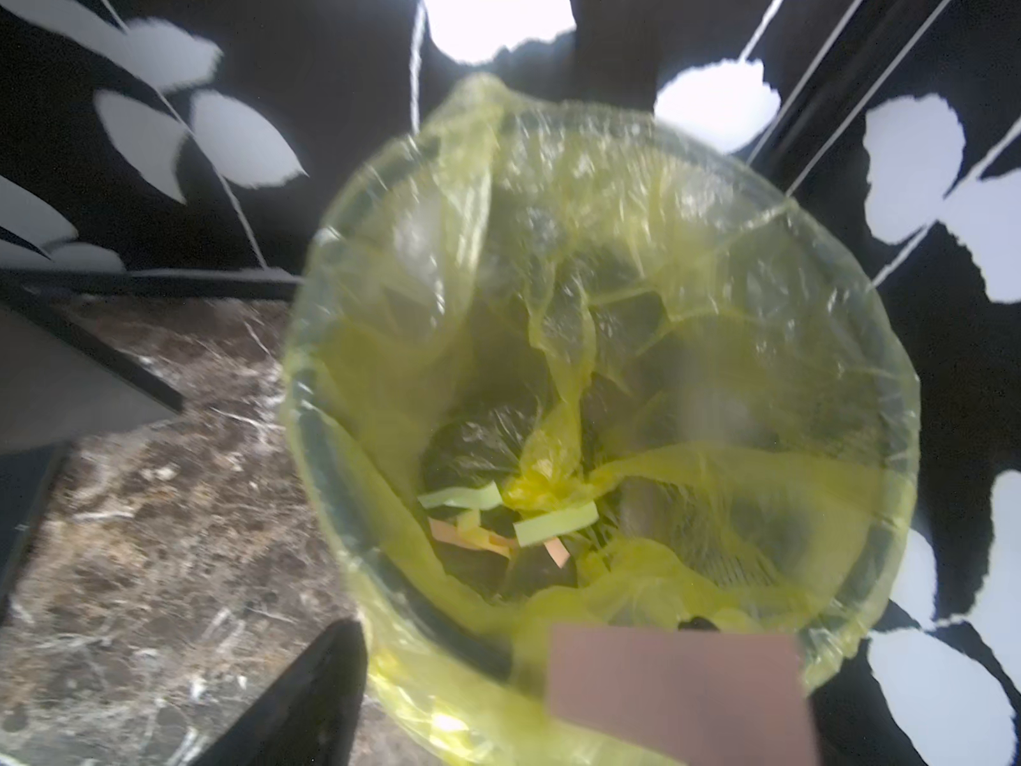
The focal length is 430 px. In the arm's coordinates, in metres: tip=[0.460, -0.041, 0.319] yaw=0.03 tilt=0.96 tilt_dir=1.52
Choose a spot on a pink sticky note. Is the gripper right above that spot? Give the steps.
Pink sticky note: at (677, 690)
Going straight down, the gripper lands at: (473, 637)
Offset right in the image ≈ 0.025 m
Offset up in the image ≈ -0.008 m
Image right, in the arm's axes = (cos(yaw), sin(yaw)) = (cos(0.03), sin(0.03)) = (1.000, 0.030)
Image up, in the arm's axes = (-sin(yaw), cos(yaw)) = (-0.030, 1.000)
Move = offset right × image right + offset up × image up = 0.025 × (1.000, 0.030) + (-0.008) × (-0.030, 1.000) = (0.025, -0.007) m
Target = tip + move = (0.460, -0.041) + (0.025, -0.007) = (0.485, -0.048) m
Length of the move = √(0.025² + (-0.007)²) = 0.026 m
Lined up (within 0.02 m)? 0.026 ≥ 0.02, so no
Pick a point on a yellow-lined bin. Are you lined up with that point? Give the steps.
Yellow-lined bin: at (835, 317)
Going straight down, the gripper lands at: (473, 637)
Offset right in the image ≈ 0.143 m
Offset up in the image ≈ 0.116 m
Image right, in the arm's axes = (cos(yaw), sin(yaw)) = (cos(0.03), sin(0.03)) = (1.000, 0.030)
Image up, in the arm's axes = (-sin(yaw), cos(yaw)) = (-0.030, 1.000)
Move = offset right × image right + offset up × image up = 0.143 × (1.000, 0.030) + 0.116 × (-0.030, 1.000) = (0.140, 0.120) m
Target = tip + move = (0.460, -0.041) + (0.140, 0.120) = (0.600, 0.079) m
Length of the move = √(0.140² + 0.120²) = 0.184 m
Lined up (within 0.02 m)? 0.184 ≥ 0.02, so no
